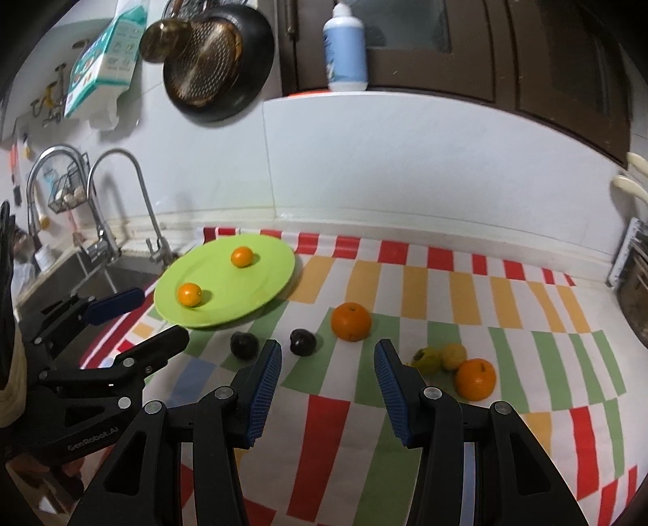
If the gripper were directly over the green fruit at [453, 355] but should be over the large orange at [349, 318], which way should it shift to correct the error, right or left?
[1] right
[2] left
2
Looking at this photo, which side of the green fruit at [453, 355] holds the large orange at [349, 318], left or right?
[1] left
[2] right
1
